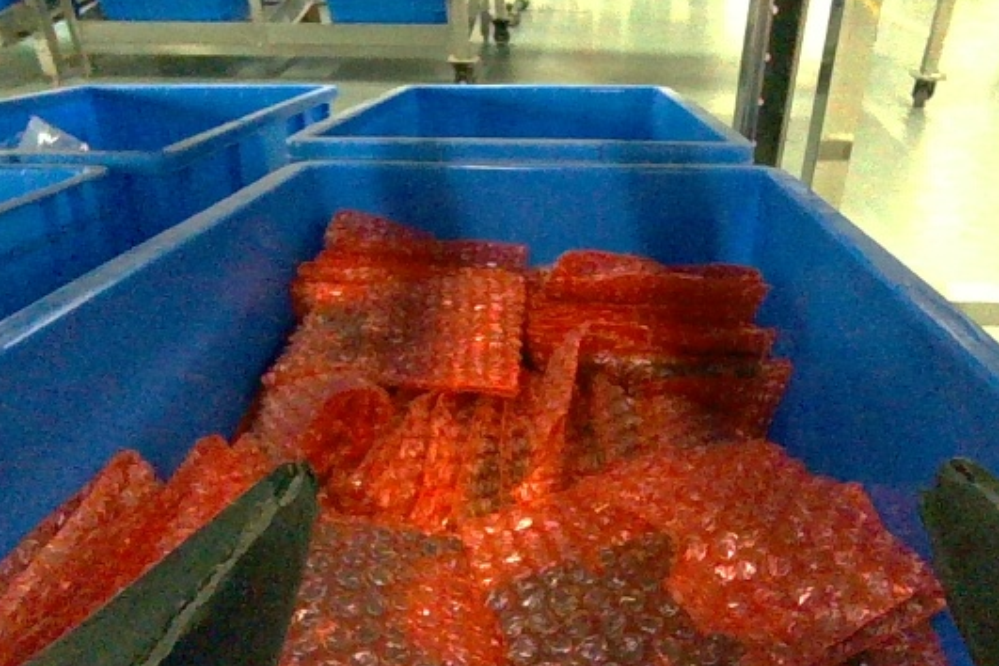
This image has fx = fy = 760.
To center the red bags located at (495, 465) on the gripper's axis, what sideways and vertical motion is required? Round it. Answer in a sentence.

You'd move 3 centimeters left and 16 centimeters down.

